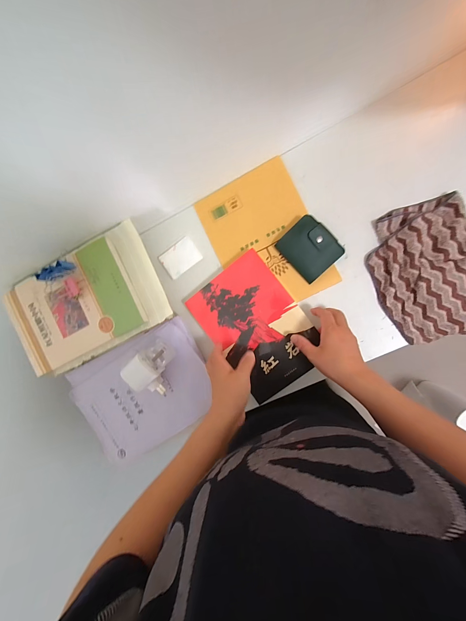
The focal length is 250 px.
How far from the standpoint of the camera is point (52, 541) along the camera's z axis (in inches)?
12.85

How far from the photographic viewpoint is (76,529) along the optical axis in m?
0.360

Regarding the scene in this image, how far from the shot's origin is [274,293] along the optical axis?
44.2 centimetres

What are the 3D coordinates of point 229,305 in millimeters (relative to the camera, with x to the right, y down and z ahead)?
(-7, -10, 456)

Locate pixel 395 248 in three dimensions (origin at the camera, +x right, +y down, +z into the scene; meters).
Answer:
(0.273, -0.105, 0.427)

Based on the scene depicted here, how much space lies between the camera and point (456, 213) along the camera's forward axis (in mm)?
404

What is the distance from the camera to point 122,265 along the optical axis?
44.4 centimetres

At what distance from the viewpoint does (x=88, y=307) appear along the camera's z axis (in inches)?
17.14

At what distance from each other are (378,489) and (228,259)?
0.394m

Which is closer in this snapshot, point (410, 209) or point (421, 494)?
point (421, 494)

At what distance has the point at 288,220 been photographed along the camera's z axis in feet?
1.514

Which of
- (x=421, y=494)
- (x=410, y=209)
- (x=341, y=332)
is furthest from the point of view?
(x=410, y=209)

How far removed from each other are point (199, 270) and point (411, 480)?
41.3 cm

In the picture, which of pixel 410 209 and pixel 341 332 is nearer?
pixel 341 332

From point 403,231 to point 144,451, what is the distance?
23.86 inches

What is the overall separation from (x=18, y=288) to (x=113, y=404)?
266 mm

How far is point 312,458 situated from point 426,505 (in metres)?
0.073

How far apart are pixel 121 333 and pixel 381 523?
15.92 inches

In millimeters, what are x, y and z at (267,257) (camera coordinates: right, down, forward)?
(63, -98, 468)

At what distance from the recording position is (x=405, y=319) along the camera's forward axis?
1.404 feet

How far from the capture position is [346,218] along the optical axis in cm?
44.4

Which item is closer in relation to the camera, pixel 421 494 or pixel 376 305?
pixel 421 494

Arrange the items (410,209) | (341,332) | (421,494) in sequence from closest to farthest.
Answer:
(421,494) → (341,332) → (410,209)
